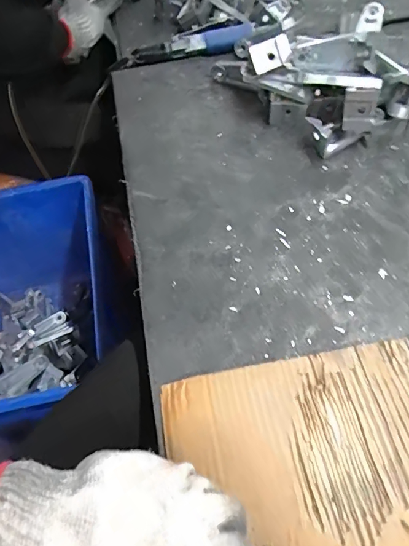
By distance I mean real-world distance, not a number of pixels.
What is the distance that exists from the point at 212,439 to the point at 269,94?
0.437m

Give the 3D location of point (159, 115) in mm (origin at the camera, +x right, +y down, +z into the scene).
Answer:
(-61, -211, 560)

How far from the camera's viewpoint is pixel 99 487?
23.3 centimetres

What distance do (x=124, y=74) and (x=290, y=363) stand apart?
494mm

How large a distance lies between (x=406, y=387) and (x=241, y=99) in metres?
0.416

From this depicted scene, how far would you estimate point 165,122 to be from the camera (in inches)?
21.72

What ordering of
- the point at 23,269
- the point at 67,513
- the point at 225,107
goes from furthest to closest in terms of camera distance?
the point at 23,269 > the point at 225,107 > the point at 67,513

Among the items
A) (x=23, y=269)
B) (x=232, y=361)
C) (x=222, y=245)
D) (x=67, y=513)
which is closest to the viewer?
(x=67, y=513)

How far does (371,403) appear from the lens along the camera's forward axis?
33.1cm

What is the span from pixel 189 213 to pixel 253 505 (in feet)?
0.948

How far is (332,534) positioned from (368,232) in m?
0.276

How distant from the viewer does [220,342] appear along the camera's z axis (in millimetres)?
374

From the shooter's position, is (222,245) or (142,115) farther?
(142,115)

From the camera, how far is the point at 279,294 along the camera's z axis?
1.300ft

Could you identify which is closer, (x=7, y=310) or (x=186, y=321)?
(x=186, y=321)

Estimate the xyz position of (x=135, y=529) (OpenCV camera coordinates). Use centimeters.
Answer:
(-3.6, 13.5, 21.9)

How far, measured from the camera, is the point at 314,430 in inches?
12.65

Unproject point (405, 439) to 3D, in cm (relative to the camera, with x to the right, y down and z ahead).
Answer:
(15.2, 12.5, 31.4)

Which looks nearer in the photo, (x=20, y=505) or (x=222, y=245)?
(x=20, y=505)

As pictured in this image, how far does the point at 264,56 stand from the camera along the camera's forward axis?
1.661 ft

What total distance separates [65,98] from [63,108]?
32mm

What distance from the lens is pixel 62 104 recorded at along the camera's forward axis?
84.2 centimetres

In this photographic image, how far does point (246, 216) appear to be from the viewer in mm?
453
